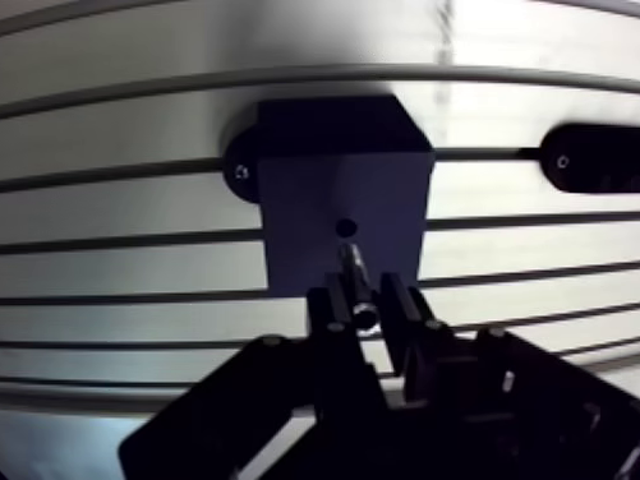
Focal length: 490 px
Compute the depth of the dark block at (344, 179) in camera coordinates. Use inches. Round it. 8 inches
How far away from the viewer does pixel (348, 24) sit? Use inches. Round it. 9 inches
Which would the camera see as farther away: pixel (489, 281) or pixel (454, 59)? Pixel (489, 281)
